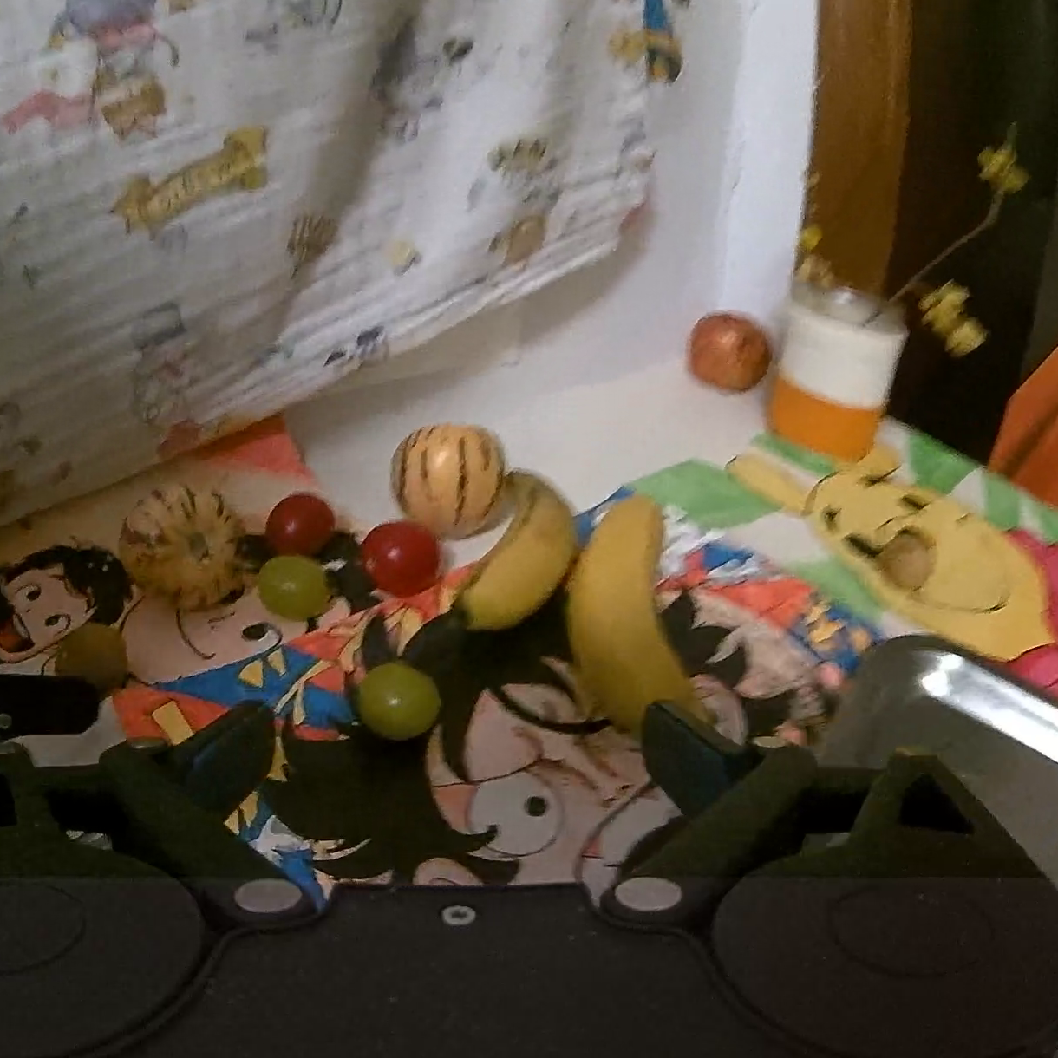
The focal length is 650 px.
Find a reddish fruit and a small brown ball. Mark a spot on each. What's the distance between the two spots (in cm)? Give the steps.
Reddish fruit: at (401, 555), depth ~ 25.3 cm
Small brown ball: at (728, 348), depth ~ 43.4 cm
Gap across the image ~ 26.9 cm
Depth gap = 43.4 - 25.3 = 18.1 cm
Straight-line distance = sqrt(gap across the image**2 + depth gap**2) = sqrt(26.9**2 + 18.1**2) = 32.4 cm
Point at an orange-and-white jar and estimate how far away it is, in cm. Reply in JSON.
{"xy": [839, 355], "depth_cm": 33.4}
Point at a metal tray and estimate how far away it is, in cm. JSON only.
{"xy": [950, 696], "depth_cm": 19.8}
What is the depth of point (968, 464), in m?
0.362
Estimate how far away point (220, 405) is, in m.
0.301
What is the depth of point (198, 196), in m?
0.231
